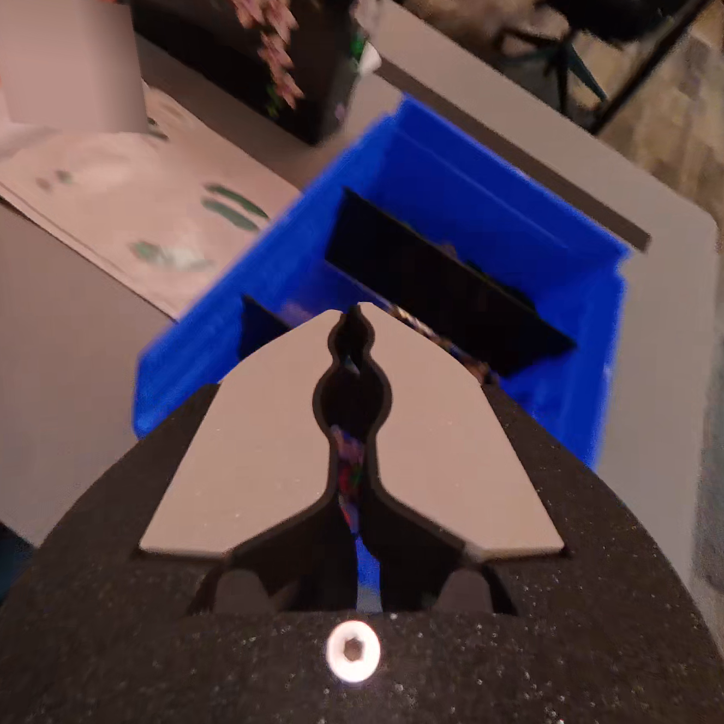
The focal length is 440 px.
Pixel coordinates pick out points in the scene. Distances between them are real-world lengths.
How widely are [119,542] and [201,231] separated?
324 mm

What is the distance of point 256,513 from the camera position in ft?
0.23

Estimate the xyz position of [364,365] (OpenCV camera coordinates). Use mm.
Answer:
(0, 0, 103)

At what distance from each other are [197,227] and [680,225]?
61.4 cm

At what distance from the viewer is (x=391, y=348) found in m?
0.11

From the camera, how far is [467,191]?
353 millimetres

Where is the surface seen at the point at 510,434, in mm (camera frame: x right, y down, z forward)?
(28, 13, 84)

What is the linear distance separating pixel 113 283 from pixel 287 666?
0.32m

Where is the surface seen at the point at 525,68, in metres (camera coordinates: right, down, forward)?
(0.815, -1.477, 2.163)

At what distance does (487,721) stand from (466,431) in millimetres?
45

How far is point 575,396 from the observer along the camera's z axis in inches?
10.86

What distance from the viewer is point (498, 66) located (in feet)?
6.80

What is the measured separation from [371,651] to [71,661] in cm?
3.5

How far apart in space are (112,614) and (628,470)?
0.41 metres

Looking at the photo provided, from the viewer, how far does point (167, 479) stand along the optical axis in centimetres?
7.4

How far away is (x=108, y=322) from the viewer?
0.29 metres

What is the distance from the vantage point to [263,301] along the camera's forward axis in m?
0.27

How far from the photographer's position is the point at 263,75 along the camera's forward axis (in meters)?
0.40
